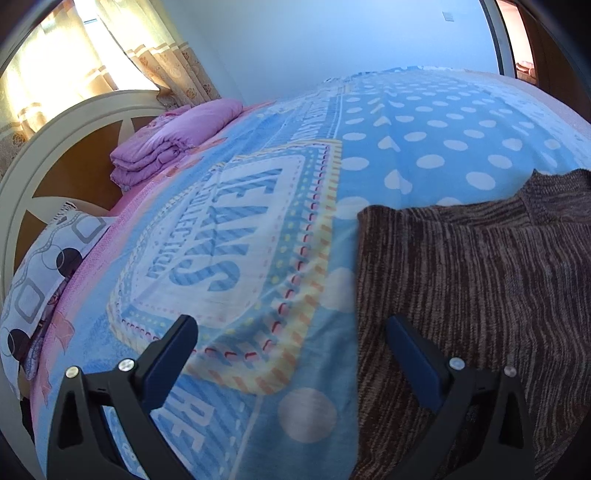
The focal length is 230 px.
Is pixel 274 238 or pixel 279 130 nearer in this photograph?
pixel 274 238

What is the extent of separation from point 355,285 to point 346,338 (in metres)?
0.032

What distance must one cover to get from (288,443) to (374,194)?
0.608ft

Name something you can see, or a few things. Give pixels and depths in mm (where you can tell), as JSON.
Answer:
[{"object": "folded purple blanket", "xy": [173, 140], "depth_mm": 619}, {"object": "bed cover", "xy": [424, 122], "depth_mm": 241}, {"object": "brown knitted sweater", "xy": [480, 288], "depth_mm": 86}, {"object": "patterned pillow", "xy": [48, 266]}, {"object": "white headboard", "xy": [74, 122]}]

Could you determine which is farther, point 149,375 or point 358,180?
point 358,180

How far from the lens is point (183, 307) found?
0.560 feet

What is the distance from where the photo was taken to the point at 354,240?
0.151 metres

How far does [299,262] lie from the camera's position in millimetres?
156

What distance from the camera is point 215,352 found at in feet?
0.415

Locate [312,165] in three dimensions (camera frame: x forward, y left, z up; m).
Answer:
(0.242, -0.027, 0.098)

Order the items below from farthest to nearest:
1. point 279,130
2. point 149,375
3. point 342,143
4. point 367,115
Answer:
1. point 279,130
2. point 367,115
3. point 342,143
4. point 149,375

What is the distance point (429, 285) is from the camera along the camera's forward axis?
104 mm

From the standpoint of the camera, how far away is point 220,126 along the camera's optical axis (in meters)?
0.779

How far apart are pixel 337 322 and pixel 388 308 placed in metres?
0.029

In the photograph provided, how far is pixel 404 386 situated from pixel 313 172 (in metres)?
0.212

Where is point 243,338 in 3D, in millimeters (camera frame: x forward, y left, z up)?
(128, 27, -52)

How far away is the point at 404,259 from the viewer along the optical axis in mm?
121

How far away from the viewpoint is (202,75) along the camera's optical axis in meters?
1.169
